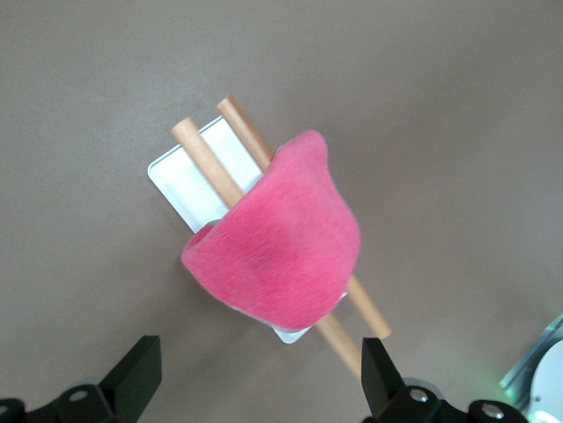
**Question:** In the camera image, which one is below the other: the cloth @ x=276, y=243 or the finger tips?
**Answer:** the finger tips

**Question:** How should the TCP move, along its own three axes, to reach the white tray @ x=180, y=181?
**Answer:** left by 0.091 m / up by 0.080 m / forward by 0.176 m

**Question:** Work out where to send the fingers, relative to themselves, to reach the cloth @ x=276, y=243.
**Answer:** right by 0.005 m / up by 0.039 m / forward by 0.062 m

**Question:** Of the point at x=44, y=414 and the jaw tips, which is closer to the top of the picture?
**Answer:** the jaw tips

